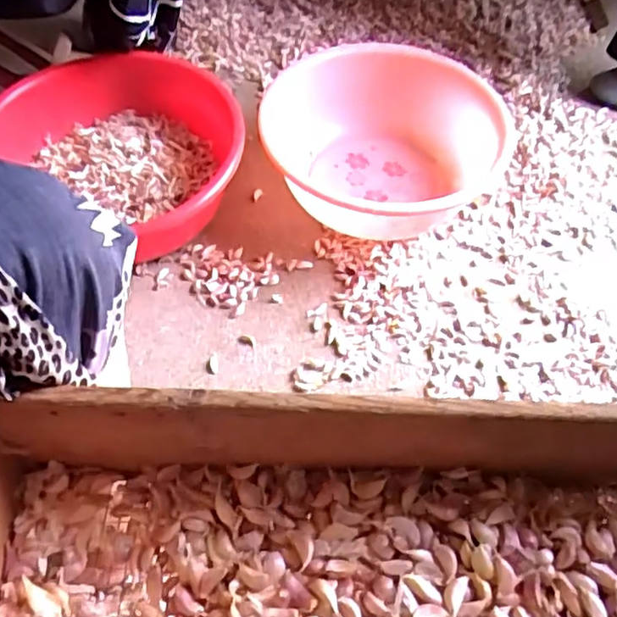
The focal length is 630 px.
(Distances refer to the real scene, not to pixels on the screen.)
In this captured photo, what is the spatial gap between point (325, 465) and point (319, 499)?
0.072ft

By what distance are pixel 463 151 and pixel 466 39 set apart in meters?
0.325

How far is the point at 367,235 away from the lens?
36.59 inches

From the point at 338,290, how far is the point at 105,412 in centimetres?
58.6

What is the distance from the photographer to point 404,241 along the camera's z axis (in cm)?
92.8

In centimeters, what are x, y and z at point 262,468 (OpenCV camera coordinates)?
(-3.0, 10.2, 40.2)

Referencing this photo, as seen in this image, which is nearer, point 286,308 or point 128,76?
point 286,308

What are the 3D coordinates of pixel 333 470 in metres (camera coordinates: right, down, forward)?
(0.016, 0.103, 0.396)

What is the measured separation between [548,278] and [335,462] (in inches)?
25.34

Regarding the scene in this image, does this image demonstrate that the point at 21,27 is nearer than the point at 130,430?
No

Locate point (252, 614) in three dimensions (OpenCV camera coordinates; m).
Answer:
(-0.032, 0.175, 0.358)

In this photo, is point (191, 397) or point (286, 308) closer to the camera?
point (191, 397)

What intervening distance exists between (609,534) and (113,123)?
948 millimetres

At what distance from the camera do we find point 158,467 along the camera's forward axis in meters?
0.409

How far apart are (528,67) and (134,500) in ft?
3.500

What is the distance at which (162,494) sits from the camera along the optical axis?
0.400 metres

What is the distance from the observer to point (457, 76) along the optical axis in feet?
3.441

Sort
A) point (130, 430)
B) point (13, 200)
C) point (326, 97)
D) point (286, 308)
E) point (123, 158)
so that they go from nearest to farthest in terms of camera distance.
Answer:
1. point (13, 200)
2. point (130, 430)
3. point (286, 308)
4. point (123, 158)
5. point (326, 97)

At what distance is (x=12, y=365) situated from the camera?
0.326 meters

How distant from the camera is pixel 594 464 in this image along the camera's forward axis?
1.278 ft

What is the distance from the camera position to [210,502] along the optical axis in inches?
15.43

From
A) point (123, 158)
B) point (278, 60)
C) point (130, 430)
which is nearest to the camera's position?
point (130, 430)

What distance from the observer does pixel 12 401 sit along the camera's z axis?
1.115 ft
